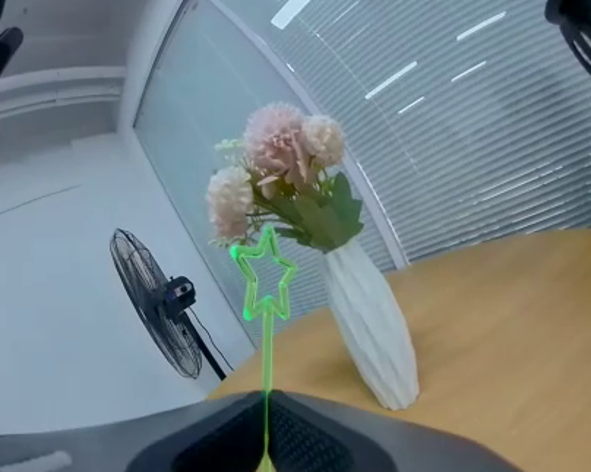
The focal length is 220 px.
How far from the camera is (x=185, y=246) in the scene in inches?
56.27

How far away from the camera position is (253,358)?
565 mm

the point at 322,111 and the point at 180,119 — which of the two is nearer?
the point at 322,111

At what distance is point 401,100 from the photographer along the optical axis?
0.631 metres

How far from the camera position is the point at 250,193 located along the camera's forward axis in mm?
175

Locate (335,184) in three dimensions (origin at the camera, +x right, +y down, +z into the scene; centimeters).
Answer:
(3.7, -4.8, 20.8)

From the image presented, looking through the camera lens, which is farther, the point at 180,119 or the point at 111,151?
the point at 111,151

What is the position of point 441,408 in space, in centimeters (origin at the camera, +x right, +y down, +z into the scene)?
(17.3, 18.2, 18.2)

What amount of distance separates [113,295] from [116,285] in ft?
0.231

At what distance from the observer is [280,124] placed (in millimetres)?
173

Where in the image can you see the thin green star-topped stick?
(266, 348)

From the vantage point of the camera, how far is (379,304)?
205mm

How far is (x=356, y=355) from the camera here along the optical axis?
218mm

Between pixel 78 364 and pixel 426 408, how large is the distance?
1588mm

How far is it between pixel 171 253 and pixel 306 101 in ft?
4.092

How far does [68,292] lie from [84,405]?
69.4 centimetres

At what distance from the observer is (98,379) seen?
2.622 ft

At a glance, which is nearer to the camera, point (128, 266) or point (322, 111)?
point (322, 111)
